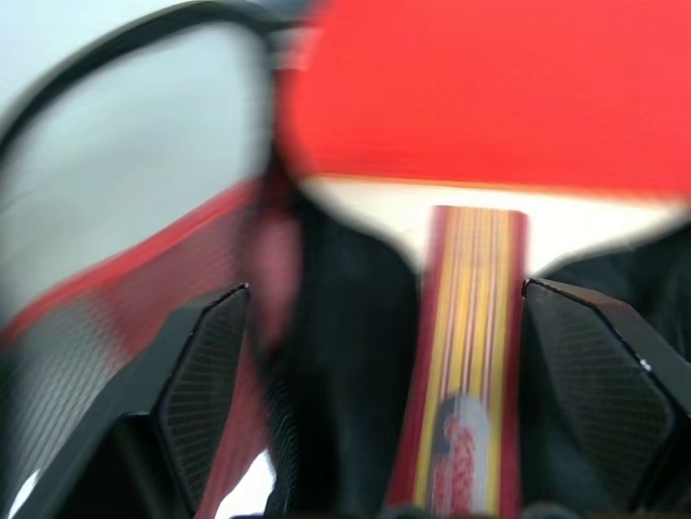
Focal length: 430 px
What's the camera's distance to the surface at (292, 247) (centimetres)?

15.0

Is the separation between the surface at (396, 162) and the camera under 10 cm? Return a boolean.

False

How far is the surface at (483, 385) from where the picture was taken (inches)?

3.8

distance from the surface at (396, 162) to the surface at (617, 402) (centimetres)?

10.4

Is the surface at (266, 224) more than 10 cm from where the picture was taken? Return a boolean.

True

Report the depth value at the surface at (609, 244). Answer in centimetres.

12.3

